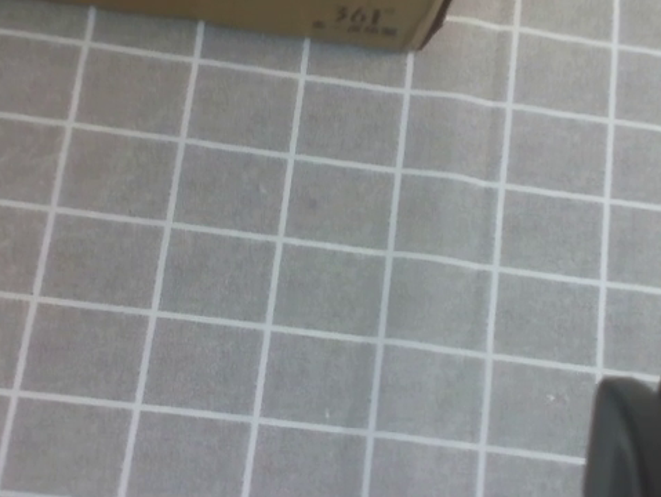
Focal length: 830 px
The grey checked tablecloth at pixel (249, 286): more than 100 millimeters from the lens or not? Answer yes or no.
yes
Which one's nearer, the spot at pixel (573, 25) or the spot at pixel (465, 432)?
the spot at pixel (465, 432)
Could you estimate how far the spot at pixel (431, 130) is from the camera? A rough figure will do.
approximately 380 millimeters
depth of the spot at pixel (77, 72)
A rough figure will do.
approximately 373 millimeters
What's the depth to the spot at pixel (351, 394)? A rough figure will do.
approximately 345 millimeters
how far the grey checked tablecloth at pixel (249, 286) from the spot at pixel (351, 394)
A rough figure will do.
approximately 63 millimeters
Under 100 millimeters from the camera, the spot at pixel (433, 449)? Answer yes or no.
no
